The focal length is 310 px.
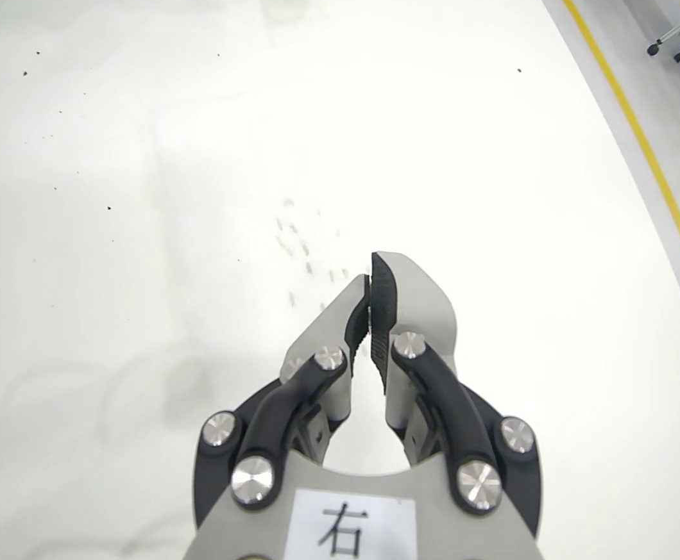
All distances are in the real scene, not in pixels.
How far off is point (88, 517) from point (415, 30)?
0.44 metres

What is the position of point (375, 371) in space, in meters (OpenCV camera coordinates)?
(0.026, 0.061, 0.204)

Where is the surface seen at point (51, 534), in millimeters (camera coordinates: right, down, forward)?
(-160, 140, 158)

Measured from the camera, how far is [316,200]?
0.735ft

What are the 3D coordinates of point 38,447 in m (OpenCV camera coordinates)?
(-0.170, 0.094, 0.167)

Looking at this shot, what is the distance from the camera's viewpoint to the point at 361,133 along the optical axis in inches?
9.59

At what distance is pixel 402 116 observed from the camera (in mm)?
254

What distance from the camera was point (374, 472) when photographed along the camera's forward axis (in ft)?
0.62

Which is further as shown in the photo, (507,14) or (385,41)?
(507,14)

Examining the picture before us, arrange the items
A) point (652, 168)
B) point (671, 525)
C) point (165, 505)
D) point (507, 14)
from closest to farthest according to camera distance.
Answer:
point (165, 505), point (671, 525), point (507, 14), point (652, 168)

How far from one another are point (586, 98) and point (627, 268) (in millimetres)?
192

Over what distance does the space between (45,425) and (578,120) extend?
19.80 inches

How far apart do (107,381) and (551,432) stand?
300 millimetres

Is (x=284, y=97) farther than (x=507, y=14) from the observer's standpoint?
No

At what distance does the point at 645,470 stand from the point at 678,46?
3226 mm

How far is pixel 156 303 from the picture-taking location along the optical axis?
0.632 feet

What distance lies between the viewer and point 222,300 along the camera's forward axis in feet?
0.65

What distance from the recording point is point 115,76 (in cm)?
22.2

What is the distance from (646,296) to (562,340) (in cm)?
12.1

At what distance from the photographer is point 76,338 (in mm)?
182

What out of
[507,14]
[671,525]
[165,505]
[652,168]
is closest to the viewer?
[165,505]

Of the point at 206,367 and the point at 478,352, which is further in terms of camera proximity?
the point at 478,352

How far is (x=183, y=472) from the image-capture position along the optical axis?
0.574 ft
